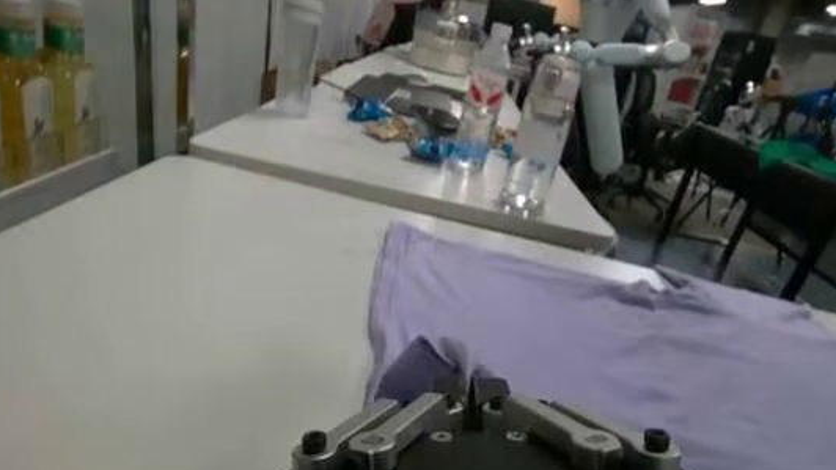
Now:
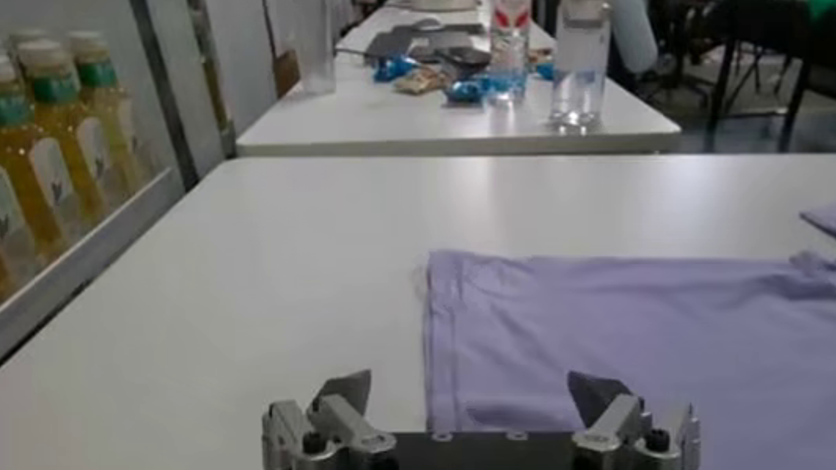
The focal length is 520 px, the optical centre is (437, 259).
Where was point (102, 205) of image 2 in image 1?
[30, 165]
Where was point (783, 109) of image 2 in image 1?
[725, 240]
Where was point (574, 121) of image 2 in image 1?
[520, 204]
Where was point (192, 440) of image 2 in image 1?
[23, 426]
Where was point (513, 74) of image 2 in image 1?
[475, 146]
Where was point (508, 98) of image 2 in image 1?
[466, 166]
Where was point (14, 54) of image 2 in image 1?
out of view
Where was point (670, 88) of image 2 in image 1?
[631, 196]
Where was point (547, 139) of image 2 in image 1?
[490, 213]
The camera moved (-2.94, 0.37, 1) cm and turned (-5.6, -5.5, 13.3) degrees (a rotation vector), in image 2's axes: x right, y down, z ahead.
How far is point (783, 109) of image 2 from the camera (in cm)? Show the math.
In image 1: (725, 240)
Lens distortion: small
With the camera's turn undone = (725, 240) rotated by (5.6, 5.5, -13.3) degrees = (779, 109)
Parallax in x = 779 − 783 = -4 px, too small to triangulate
Estimated depth ≈ 329.8 cm
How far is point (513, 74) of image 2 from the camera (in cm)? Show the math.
In image 1: (475, 146)
Lens distortion: small
With the camera's turn undone = (475, 146) rotated by (5.6, 5.5, -13.3) degrees = (493, 79)
Parallax in x = 493 − 513 = -20 px
Pixels from centre = 493 − 437 = 56 px
Depth = (focal length × move right − pixels from centre × move ahead) ÷ parallax = (520 × (-2.94) − 56 × 1) ÷ (-20) = (-1528.8 − 56) ÷ (-20) = -1584.8 ÷ (-20) = 79.2 cm
